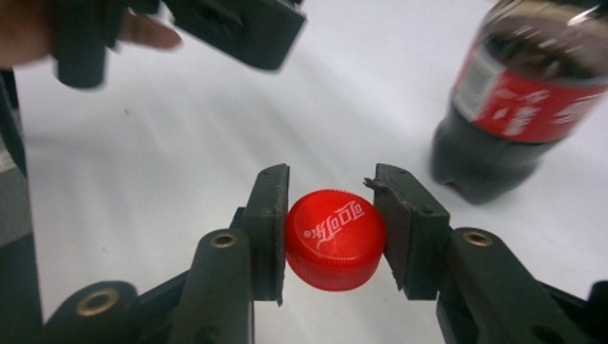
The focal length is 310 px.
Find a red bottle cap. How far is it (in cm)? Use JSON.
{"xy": [333, 238], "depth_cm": 8.5}
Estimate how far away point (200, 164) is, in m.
0.23
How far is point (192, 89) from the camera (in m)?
0.28
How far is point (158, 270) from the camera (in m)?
0.18
